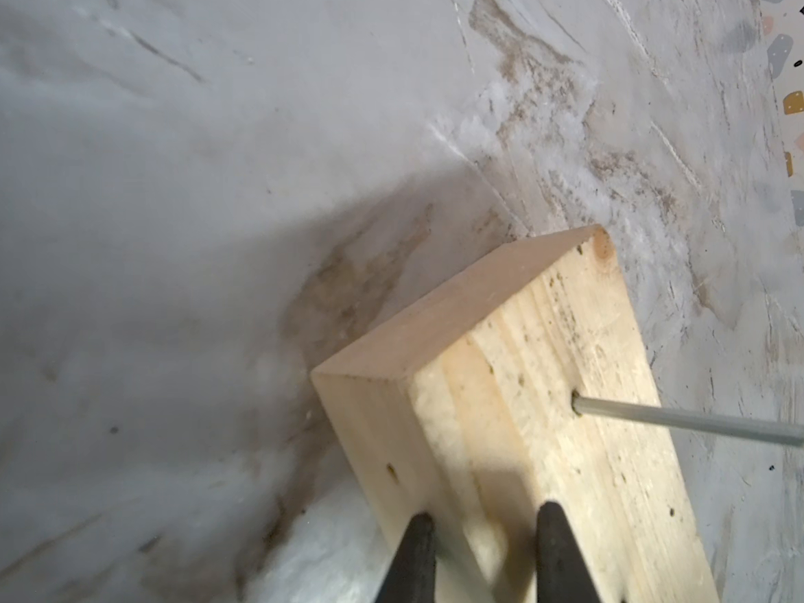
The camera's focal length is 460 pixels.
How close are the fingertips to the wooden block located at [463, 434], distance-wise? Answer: 28 millimetres
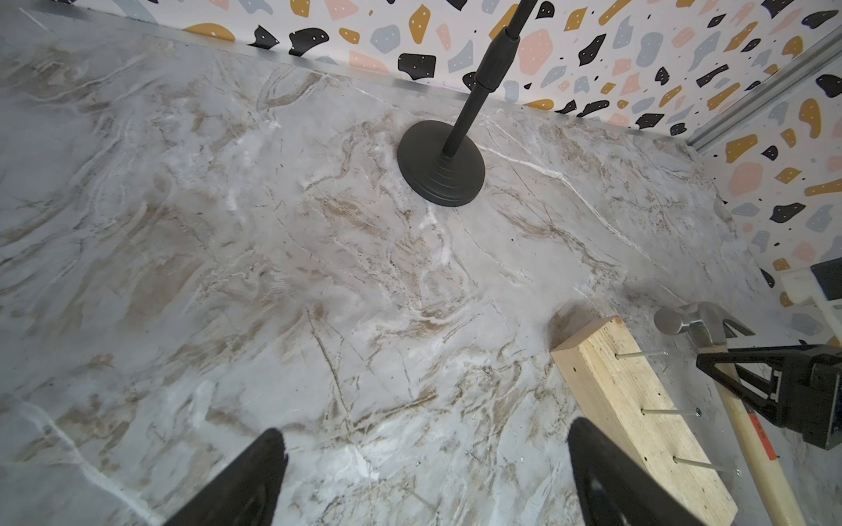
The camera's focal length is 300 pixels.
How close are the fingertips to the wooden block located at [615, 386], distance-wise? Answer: 279 millimetres
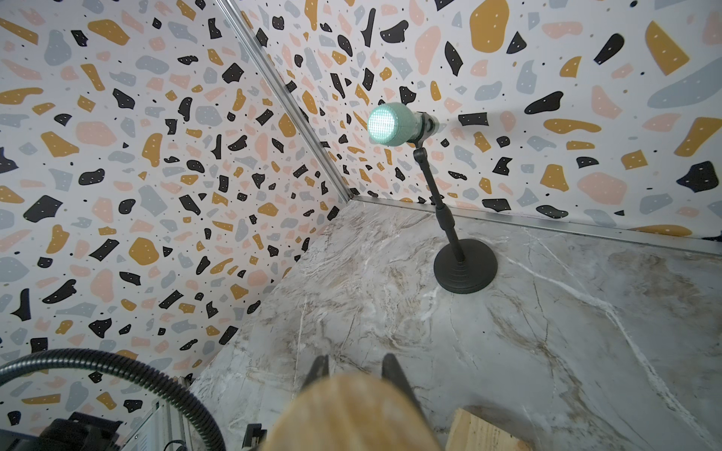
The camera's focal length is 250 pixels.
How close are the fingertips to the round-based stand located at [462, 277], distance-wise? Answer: 422 millimetres
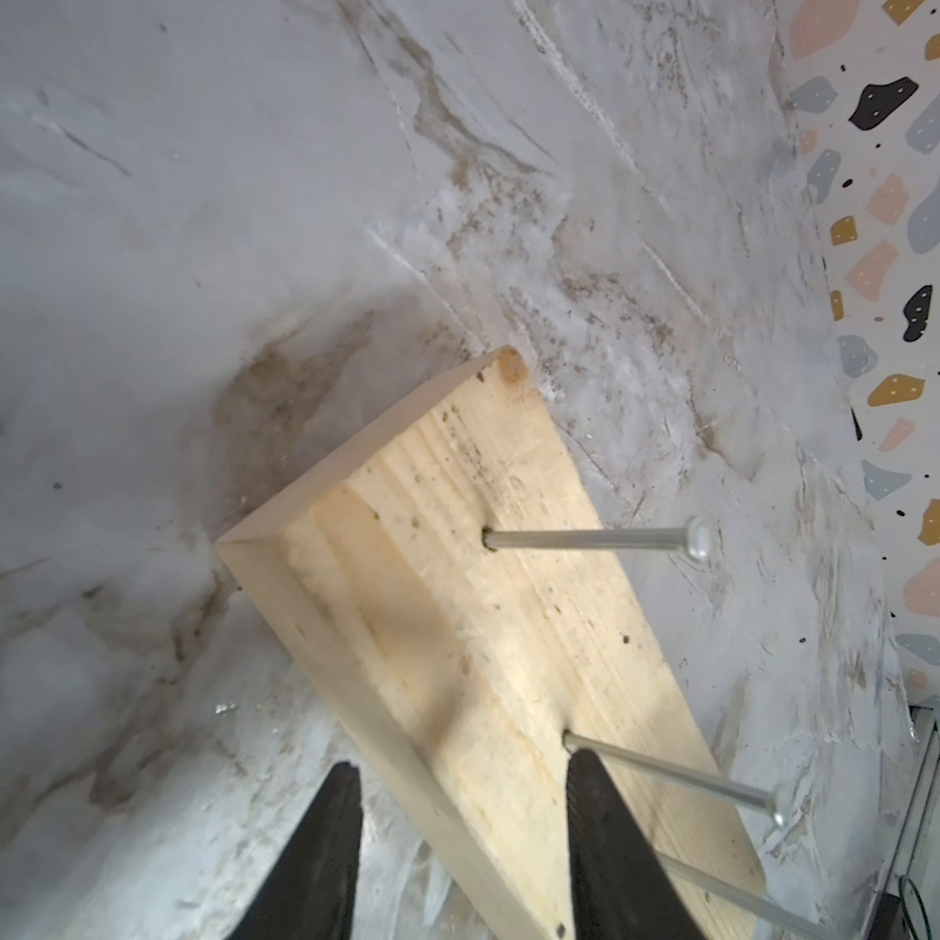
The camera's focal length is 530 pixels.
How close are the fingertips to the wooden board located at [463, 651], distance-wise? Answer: 24 millimetres
